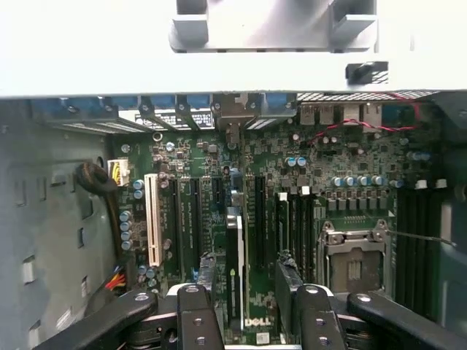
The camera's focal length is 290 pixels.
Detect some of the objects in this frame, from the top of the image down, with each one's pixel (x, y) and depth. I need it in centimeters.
1. black cable bundle: [91, 177]; 20.9 cm
2. green computer motherboard: [287, 182]; 27.7 cm
3. black cable bundle: [103, 296]; 22.5 cm

